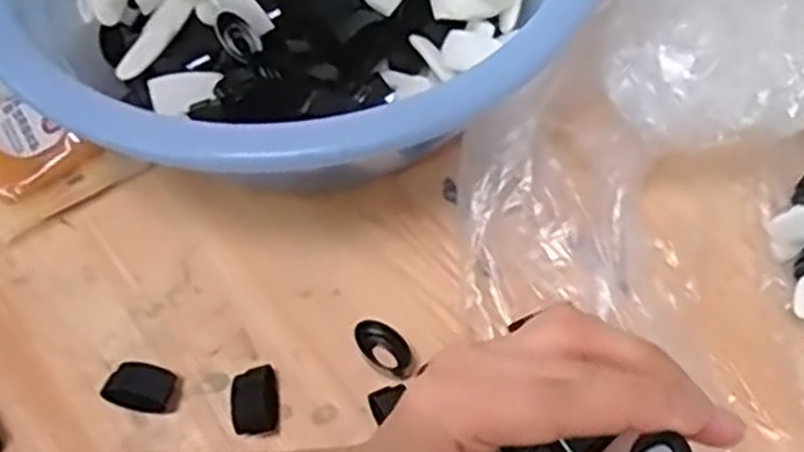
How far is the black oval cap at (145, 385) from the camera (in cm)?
39.6
